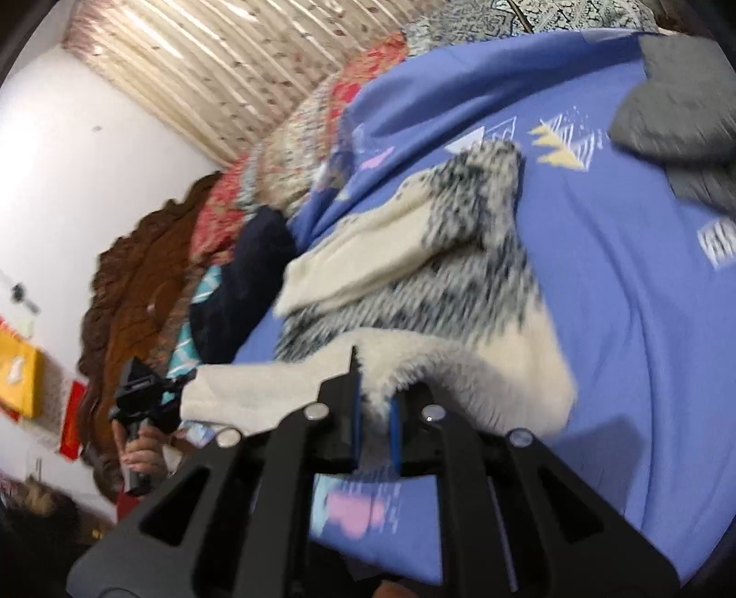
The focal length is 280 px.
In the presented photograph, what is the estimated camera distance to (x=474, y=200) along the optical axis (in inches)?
11.33

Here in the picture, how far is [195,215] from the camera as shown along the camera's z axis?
1233mm

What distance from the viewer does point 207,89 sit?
3.361 feet

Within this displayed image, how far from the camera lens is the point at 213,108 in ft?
3.718

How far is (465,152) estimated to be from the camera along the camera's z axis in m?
0.327

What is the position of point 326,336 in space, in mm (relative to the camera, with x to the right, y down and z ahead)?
(-65, 63, 410)

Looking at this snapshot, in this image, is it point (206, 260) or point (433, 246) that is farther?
point (206, 260)

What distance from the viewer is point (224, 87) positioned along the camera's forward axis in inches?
40.42

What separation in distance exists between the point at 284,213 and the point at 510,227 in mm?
634

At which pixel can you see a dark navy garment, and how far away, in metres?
(244,276), 0.644 metres

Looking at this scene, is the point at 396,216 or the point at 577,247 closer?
the point at 577,247

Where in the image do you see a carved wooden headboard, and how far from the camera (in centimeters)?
[134, 276], 93.0 centimeters

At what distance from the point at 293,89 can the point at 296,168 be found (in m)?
0.771

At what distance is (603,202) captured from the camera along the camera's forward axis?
0.627ft

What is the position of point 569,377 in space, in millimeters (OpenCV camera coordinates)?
(148, 62, 165)

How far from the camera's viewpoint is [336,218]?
612mm

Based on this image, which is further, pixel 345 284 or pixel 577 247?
pixel 345 284

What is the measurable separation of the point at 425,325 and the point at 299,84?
1.333 metres

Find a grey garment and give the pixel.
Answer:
[676,115]

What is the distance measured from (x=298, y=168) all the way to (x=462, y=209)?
0.540 meters
